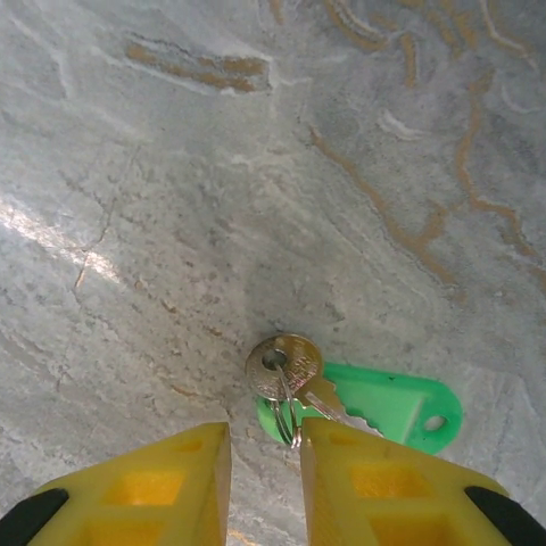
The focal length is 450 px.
Within the frame, could more equal-width items be lined up side by side to the right of the green plastic tag at [388, 407] than to its left? Answer: no
If the aim is to nudge the silver key at [283, 366] so it ends up further from the green plastic tag at [388, 407], should the gripper contact the silver key at [283, 366] on its left or right side from the camera's perspective? Answer: right
